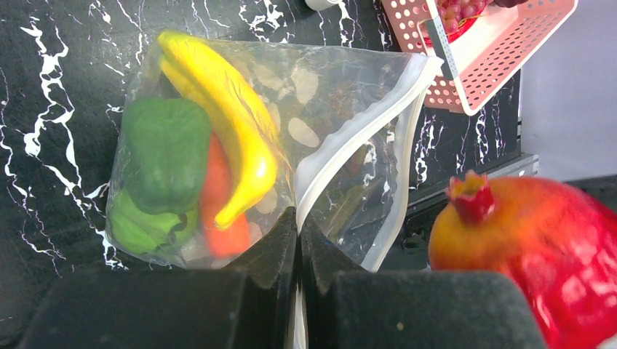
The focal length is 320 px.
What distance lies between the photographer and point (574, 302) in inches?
4.04

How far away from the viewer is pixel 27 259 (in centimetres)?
29.0

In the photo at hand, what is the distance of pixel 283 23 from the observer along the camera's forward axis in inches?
14.15

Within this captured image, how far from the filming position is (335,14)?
0.388 meters

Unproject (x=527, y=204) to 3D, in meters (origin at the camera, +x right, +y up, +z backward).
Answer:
(0.082, -0.010, -0.113)

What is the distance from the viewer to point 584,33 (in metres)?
0.542

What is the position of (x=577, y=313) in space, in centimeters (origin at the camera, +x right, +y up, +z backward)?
(9.1, -4.5, -10.3)

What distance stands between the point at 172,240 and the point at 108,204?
77 millimetres

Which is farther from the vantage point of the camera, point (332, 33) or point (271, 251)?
point (332, 33)

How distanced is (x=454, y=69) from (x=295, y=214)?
0.352m

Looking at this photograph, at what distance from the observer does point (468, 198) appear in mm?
121

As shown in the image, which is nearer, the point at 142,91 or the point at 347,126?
the point at 347,126

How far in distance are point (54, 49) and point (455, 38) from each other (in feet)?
1.648

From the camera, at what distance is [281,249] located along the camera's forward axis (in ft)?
0.309

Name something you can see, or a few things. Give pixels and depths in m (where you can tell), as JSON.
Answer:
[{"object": "yellow banana", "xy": [226, 109], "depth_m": 0.243}, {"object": "clear zip-top bag", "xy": [327, 95]}, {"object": "zipper", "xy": [364, 139]}, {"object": "green pepper", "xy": [166, 149], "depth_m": 0.228}]

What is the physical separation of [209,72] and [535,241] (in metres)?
0.233

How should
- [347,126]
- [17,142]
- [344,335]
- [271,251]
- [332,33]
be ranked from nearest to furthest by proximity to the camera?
[344,335] → [271,251] → [347,126] → [17,142] → [332,33]

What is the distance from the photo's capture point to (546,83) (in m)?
0.616
